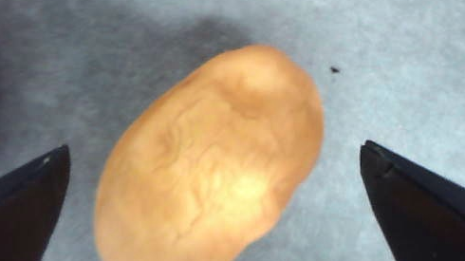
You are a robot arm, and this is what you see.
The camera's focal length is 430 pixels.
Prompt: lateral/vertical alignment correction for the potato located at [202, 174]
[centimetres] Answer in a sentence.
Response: The planar move that aligns the end effector with the potato located at [202, 174] is 0.4 cm left and 0.5 cm down.

